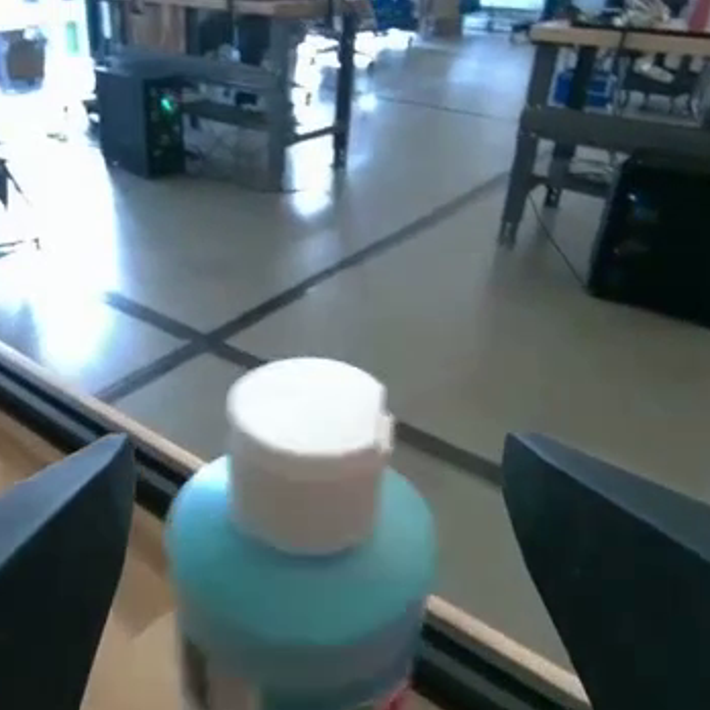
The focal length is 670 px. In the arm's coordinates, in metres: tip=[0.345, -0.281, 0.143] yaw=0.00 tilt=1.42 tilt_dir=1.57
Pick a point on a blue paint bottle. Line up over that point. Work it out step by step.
Blue paint bottle: at (300, 553)
Going straight down, the gripper lands at: (335, 464)
Gap right in the picture ≈ -0.006 m
Gap up in the picture ≈ -0.008 m
Picture right, in the arm's axes = (cos(yaw), sin(yaw)) = (cos(0.00), sin(0.00)) = (1.000, 0.000)
Picture up, in the arm's axes = (-sin(yaw), cos(yaw)) = (0.000, 1.000)
Move = gap right * picture right + gap up * picture up = -0.006 * (1.000, 0.000) + (-0.008) * (0.000, 1.000) = (-0.006, -0.008) m
Goal = tip + move = (0.345, -0.281) + (-0.006, -0.008) = (0.339, -0.289) m
Distance to move = sqrt((-0.006)^2 + (-0.008)^2) = 0.010 m
Already lined up (within 0.02 m)? 0.010 < 0.02, so yes
